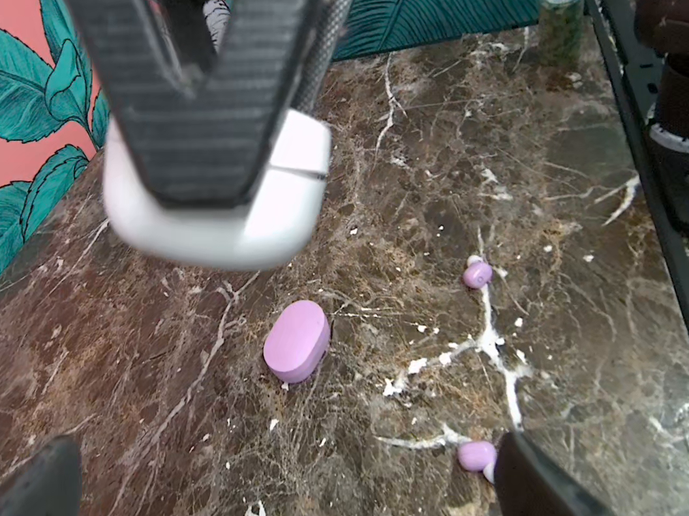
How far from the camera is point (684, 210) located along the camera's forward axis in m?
0.348

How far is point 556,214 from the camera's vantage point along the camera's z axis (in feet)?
1.262

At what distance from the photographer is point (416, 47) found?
601 millimetres

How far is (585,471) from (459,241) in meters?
0.171

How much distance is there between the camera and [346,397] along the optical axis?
0.335 meters

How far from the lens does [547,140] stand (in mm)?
436

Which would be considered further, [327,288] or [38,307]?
[38,307]

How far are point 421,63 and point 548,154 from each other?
0.746ft

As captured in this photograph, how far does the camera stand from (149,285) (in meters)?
0.452

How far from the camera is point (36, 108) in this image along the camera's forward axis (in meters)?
0.606

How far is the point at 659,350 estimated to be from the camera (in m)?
0.309

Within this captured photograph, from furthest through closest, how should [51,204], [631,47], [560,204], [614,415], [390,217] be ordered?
[51,204] → [631,47] → [390,217] → [560,204] → [614,415]

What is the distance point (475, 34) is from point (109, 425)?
59.3 centimetres

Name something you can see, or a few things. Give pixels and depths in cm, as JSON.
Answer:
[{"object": "small green cylinder", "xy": [559, 25], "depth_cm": 47.5}, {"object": "white charging case", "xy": [212, 221], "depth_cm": 6.0}]

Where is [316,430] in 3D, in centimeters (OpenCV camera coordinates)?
(-2.2, 11.2, 32.5)

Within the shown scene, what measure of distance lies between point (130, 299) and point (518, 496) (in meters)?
0.435

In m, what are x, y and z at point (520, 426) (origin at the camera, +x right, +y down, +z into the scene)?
(0.105, 0.094, 0.300)

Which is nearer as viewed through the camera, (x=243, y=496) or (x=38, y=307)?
(x=243, y=496)
